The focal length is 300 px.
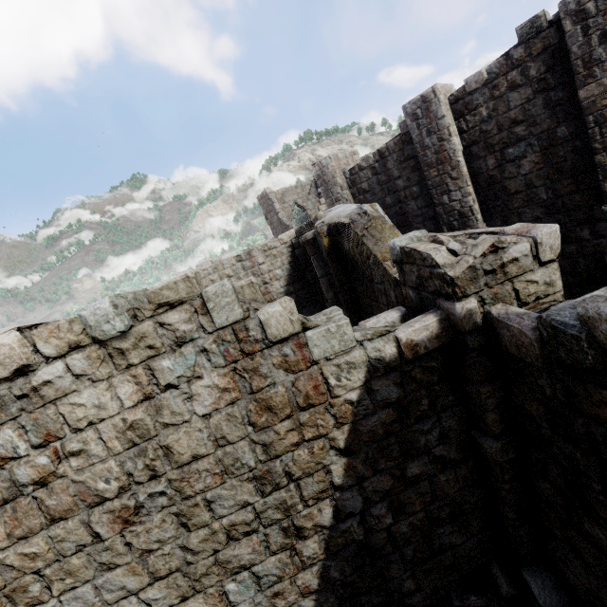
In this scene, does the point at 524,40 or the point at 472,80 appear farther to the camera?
the point at 472,80

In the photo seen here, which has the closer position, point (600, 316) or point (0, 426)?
point (600, 316)

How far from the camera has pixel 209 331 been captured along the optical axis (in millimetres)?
3369

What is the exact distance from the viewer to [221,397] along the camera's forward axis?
11.3 feet

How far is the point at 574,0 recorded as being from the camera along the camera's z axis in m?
7.04

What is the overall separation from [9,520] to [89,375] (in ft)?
5.88

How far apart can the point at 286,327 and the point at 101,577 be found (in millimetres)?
3656

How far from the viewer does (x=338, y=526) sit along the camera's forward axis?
3.95 m

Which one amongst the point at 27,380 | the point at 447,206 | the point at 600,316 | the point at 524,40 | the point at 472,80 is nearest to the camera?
the point at 600,316

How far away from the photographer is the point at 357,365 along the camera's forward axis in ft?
11.9

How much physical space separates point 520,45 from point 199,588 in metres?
13.5

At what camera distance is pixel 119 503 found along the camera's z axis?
3.41m

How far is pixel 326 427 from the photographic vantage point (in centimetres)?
369

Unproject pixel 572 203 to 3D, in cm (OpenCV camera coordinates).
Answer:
(779, -290, 880)

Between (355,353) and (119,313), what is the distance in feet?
8.53

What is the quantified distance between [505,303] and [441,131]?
903 cm

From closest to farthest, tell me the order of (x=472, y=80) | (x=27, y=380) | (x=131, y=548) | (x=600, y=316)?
(x=600, y=316) → (x=27, y=380) → (x=131, y=548) → (x=472, y=80)

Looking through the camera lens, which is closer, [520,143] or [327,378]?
[327,378]

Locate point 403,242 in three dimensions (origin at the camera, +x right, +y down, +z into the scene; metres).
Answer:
(1.37, -0.84, 4.14)

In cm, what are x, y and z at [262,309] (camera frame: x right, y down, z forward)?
(-46, 7, 338)

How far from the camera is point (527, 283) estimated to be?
11.1 feet

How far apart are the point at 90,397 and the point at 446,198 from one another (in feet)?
37.8

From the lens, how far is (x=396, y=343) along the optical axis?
3.66 m
